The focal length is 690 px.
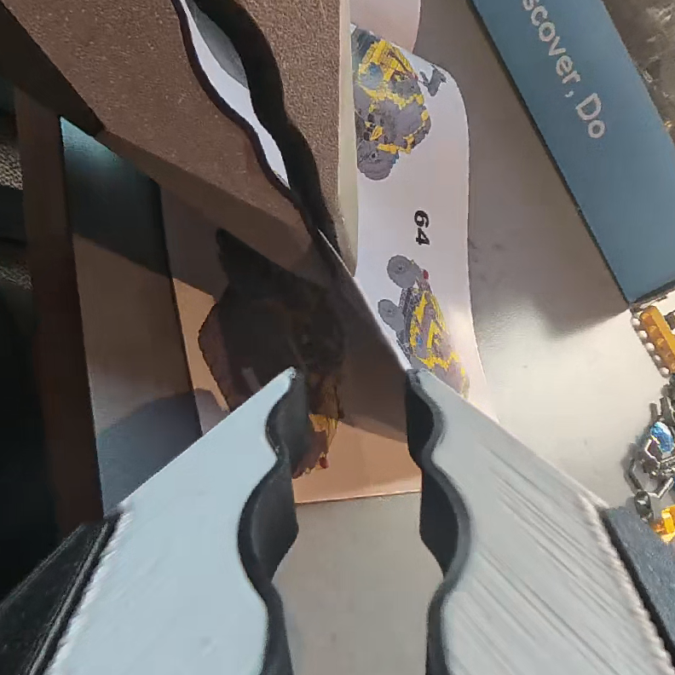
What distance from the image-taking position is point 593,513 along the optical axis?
0.301 ft

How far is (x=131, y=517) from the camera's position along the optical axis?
0.093 m

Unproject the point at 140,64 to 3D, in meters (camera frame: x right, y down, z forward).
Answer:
(-0.036, -0.048, 0.138)

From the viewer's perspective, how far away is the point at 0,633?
7.4cm

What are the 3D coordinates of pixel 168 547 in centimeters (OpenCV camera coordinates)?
(-2.2, 2.8, 8.7)

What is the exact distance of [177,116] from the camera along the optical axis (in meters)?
0.143

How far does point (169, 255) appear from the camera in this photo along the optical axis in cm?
19.3

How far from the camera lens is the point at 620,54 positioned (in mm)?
343

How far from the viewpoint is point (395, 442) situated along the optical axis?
21.5cm

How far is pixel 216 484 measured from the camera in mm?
99

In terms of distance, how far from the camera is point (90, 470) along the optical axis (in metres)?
0.156
